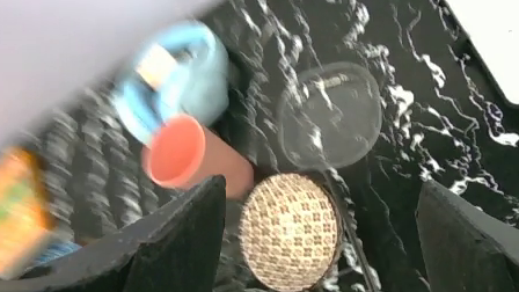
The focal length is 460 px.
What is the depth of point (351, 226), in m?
0.552
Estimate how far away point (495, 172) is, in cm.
50.6
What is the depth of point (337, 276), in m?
0.539
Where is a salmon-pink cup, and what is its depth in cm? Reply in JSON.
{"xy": [185, 153], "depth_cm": 58.1}
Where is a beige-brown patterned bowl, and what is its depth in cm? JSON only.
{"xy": [291, 225], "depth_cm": 49.8}
